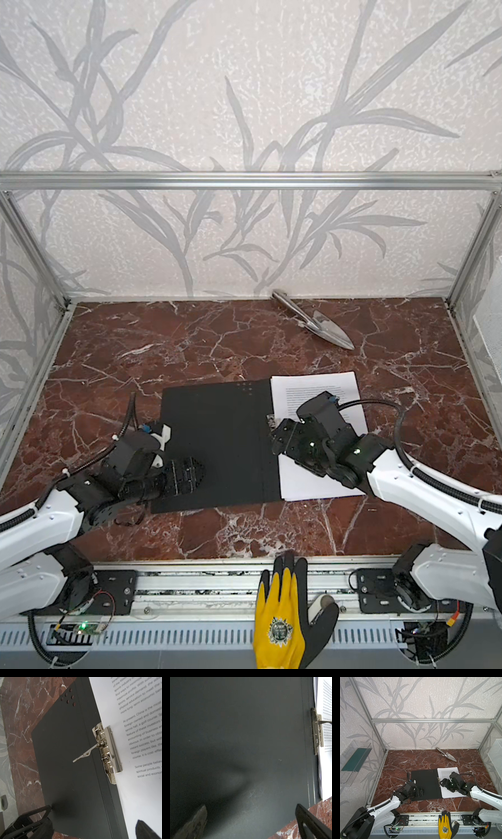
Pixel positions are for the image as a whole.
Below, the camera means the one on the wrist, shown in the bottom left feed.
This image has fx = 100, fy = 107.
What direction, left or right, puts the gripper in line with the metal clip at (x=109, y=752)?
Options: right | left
right
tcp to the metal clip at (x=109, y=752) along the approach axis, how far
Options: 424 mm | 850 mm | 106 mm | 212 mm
106 mm
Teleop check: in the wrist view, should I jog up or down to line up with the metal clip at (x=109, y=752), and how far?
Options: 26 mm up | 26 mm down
26 mm up
